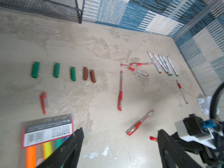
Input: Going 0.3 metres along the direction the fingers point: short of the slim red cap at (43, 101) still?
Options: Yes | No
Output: No
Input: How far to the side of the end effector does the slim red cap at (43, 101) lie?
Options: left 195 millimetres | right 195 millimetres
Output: left 195 millimetres
